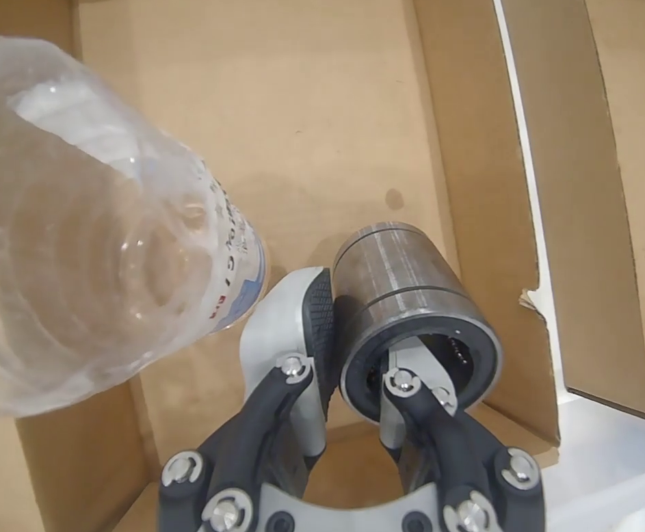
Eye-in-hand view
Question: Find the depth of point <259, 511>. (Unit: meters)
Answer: approximately 0.059 meters

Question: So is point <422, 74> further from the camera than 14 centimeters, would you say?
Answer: yep

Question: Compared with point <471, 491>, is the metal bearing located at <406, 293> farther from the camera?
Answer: yep

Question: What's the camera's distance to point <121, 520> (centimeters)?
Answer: approximately 14.5 centimeters

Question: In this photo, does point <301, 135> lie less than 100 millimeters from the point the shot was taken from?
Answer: nope

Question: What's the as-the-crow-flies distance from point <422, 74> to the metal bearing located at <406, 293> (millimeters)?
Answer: approximately 164 millimeters

